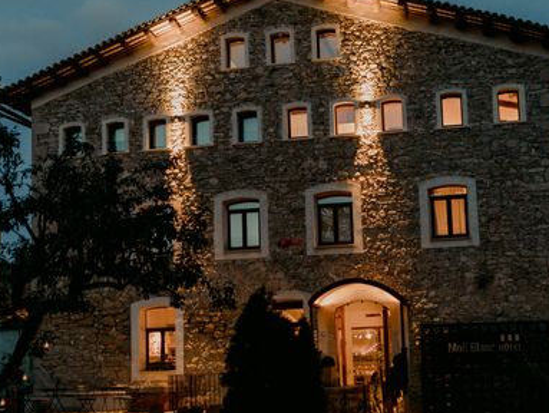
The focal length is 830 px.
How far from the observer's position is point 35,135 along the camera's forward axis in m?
22.6

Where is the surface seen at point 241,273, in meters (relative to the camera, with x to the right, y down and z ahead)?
(-0.82, 1.65, 20.47)

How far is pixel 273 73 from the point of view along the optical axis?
2116 centimetres

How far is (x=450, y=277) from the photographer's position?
1928cm

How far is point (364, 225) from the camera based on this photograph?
20.0 metres

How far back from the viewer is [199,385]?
20.0 meters

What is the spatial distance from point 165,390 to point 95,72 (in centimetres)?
865

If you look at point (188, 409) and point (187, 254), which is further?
point (188, 409)

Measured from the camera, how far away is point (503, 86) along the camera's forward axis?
1971 cm

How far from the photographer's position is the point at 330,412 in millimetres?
10800

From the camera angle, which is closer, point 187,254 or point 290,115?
point 187,254

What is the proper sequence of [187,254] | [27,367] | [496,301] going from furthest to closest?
1. [27,367]
2. [496,301]
3. [187,254]

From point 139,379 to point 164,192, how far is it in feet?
35.7

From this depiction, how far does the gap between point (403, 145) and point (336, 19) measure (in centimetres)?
369

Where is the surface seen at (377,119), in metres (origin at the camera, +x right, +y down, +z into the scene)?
(2.53, -2.12, 20.31)

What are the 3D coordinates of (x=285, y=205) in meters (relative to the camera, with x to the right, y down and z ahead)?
(0.29, -0.02, 20.54)

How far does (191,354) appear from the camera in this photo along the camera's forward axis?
20333 mm

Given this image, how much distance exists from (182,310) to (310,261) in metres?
3.40

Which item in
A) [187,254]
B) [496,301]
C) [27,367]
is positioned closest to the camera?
[187,254]

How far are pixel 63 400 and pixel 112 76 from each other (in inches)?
336

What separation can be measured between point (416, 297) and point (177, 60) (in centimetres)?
869

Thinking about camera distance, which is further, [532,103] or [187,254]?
[532,103]

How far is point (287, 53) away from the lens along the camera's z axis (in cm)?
2122
